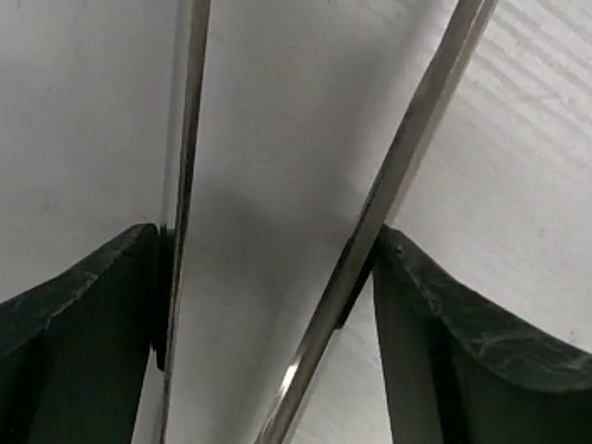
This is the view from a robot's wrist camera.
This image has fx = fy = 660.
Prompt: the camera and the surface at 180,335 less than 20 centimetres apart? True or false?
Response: true

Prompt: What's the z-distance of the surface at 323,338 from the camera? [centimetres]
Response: I'd say 16.5 centimetres.

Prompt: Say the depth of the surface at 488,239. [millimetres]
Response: Its depth is about 154 millimetres.

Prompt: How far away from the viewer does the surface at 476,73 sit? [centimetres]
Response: Close to 14.0 centimetres.

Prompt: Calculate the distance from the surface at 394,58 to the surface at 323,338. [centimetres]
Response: It's about 7.0 centimetres.

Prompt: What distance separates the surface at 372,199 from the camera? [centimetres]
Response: 15.1 centimetres, roughly.

